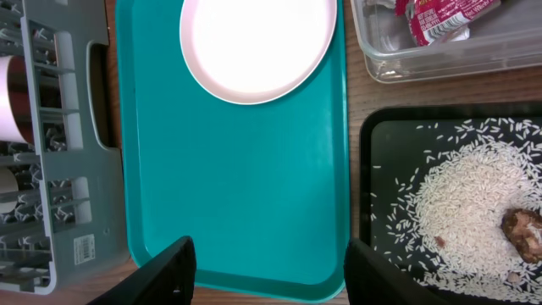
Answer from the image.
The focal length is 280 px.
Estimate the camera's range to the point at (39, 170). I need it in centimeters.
I'd say 31.4 cm.
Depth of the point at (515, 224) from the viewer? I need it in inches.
Around 9.1 in.
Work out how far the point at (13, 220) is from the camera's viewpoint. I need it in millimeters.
The depth is 466 mm.
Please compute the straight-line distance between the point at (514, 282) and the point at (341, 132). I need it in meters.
My estimate is 0.204 m.
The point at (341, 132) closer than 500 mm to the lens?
Yes
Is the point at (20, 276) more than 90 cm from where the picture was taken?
No
